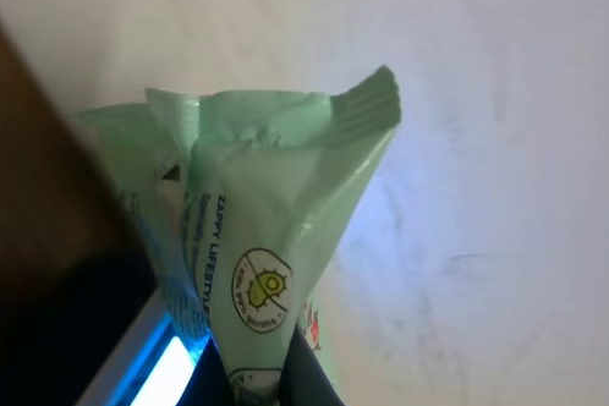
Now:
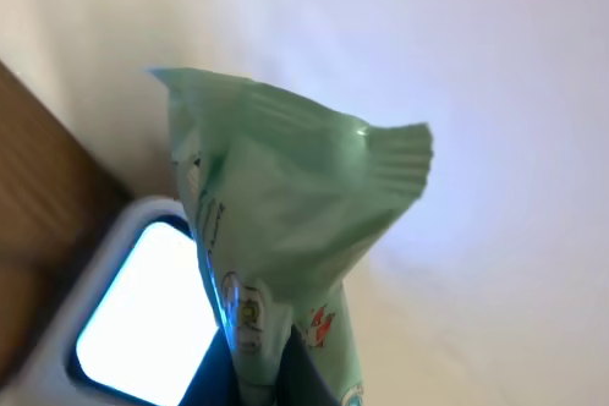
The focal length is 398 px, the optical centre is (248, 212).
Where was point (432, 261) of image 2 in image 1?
[476, 351]
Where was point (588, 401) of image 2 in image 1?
out of view
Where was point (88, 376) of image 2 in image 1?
out of view
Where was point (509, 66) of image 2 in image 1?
out of view
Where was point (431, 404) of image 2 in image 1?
out of view
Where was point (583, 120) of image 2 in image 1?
out of view
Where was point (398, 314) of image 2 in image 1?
[407, 398]
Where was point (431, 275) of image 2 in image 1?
[466, 365]
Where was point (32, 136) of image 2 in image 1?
[14, 110]
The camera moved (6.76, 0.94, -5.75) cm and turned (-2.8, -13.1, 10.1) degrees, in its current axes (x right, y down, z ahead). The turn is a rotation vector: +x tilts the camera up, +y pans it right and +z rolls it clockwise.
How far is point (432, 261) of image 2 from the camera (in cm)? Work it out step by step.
Match in image 1: (476, 351)
Lens distortion: small
Without the rotation = (476, 351) rotated by (2.8, 13.1, -10.1) degrees = (637, 296)
Disparity in x = 637 - 432 = 205 px
Pixels from centre = 637 - 248 = 389 px
Depth = (focal length * move right - pixels from centre * move ahead) / disparity = (398 * 6.76 - 389 * (-5.75)) / 205 = (2690.48 - (-2236.75)) / 205 = 4927.23 / 205 = 24.0 cm
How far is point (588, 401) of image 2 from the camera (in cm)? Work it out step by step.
Match in image 1: out of view, so can't triangulate
Depth by eye ~ 27.7 cm
